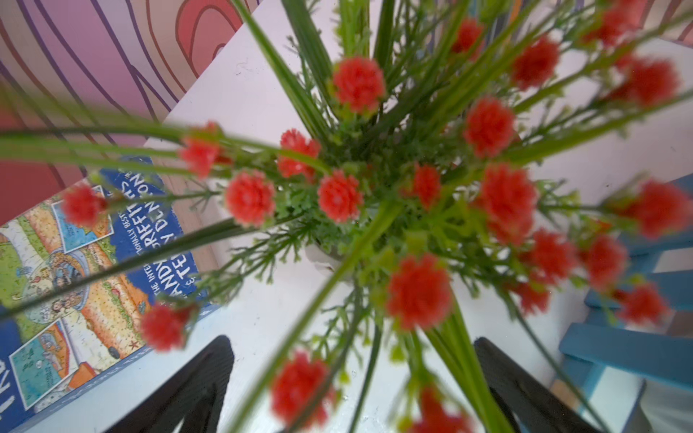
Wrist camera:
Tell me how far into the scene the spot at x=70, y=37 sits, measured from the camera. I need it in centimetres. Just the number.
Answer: 20.4
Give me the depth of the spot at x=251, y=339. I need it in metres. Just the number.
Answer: 0.180
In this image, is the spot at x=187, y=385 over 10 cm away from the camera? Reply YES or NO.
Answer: NO
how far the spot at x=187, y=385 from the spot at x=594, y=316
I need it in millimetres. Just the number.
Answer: 229
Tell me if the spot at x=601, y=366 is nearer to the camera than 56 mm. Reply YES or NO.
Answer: NO
